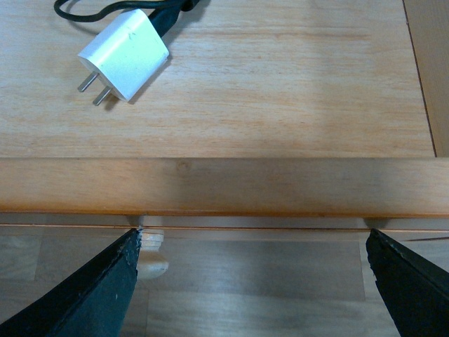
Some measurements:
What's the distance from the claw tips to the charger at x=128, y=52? 130 millimeters
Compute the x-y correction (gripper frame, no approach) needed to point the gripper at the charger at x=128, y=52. left by 65 millimeters; up by 49 millimeters
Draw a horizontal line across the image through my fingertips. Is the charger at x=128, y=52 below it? no
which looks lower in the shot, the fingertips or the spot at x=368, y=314 the spot at x=368, y=314
